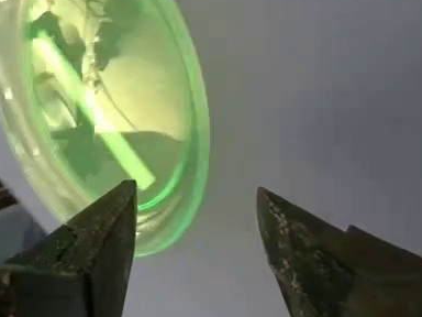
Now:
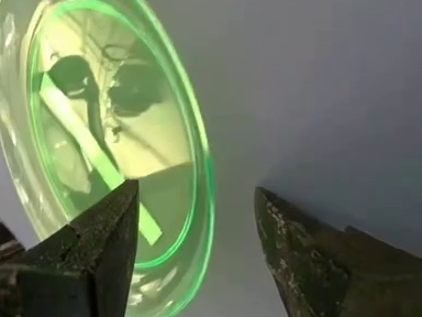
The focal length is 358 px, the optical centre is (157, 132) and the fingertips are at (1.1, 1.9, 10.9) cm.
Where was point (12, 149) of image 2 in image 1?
[7, 104]
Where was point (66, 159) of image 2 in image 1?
[57, 111]
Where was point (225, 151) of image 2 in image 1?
[222, 114]
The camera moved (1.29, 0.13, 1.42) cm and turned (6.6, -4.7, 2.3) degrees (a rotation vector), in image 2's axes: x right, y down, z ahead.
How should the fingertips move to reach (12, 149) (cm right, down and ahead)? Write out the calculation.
Same point in image 1: (7, 104)
Lens distortion: small
Without the rotation = (7, 104) rotated by (-6.6, 4.7, -2.3) degrees = (40, 151)
Parallax in x = 40 - 12 = 28 px
Pixels from centre = 40 - 157 = -117 px
Depth = (focal length * move right - pixels from centre * move ahead) / parallax = (358 * 1.29 - (-117) * 1.42) / 28 = (461.82 - (-166.14)) / 28 = 627.96 / 28 = 22.4 cm
Right of the camera = (x - centre x) * depth / focal length = (12 - 157) * 22.4 / 358 = -9.1 cm
Down from the camera = (y - centre y) * depth / focal length = (149 - 132) * 22.4 / 358 = 1.1 cm
Offset = (right, down, depth) - fingertips = (-9.1, 1.1, 22.4) - (1.1, 1.9, 10.9) = (-10.2, -0.8, 11.5) cm
Between the fingers? no
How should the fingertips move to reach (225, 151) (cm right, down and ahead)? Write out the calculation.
Same point in image 1: (222, 114)
Lens distortion: small
Without the rotation = (222, 114) rotated by (-6.6, 4.7, -2.3) degrees = (253, 152)
Parallax in x = 253 - 225 = 28 px
Pixels from centre = 253 - 157 = 96 px
Depth = (focal length * move right - pixels from centre * move ahead) / parallax = (358 * 1.29 - 96 * 1.42) / 28 = (461.82 - 136.32) / 28 = 325.5 / 28 = 11.6 cm
Right of the camera = (x - centre x) * depth / focal length = (225 - 157) * 11.6 / 358 = 2.2 cm
Down from the camera = (y - centre y) * depth / focal length = (151 - 132) * 11.6 / 358 = 0.6 cm
Offset = (right, down, depth) - fingertips = (2.2, 0.6, 11.6) - (1.1, 1.9, 10.9) = (1.1, -1.3, 0.7) cm
Between the fingers? maybe
